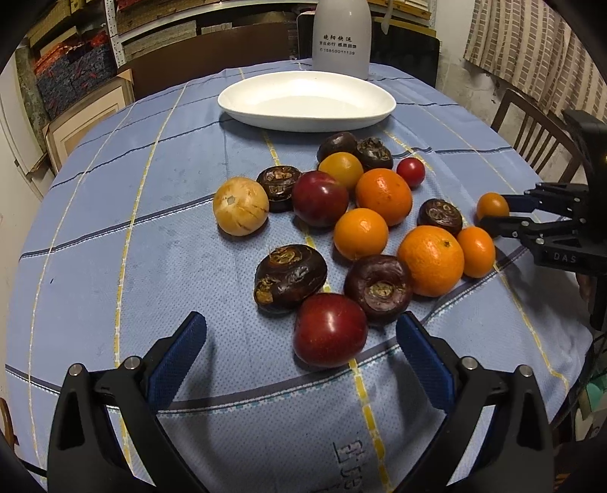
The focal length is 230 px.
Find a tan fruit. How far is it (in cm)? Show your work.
Location: (240, 206)
Edge pixels: (241, 176), (241, 237)
Apparent size = 237 − 176 = 61 px
Physical size ≈ 4.3 cm
Distance from the camera = focal length × physical size ÷ apparent size = 230 × 4.3 ÷ 61 = 16.2 cm
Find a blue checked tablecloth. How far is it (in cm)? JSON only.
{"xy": [151, 265], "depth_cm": 15.7}
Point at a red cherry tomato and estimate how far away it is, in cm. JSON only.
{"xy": [410, 172], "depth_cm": 18.9}
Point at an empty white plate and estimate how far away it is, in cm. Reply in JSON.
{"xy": [307, 99], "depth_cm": 32.0}
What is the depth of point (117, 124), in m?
0.363
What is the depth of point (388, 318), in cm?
11.9
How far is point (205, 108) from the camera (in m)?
0.332
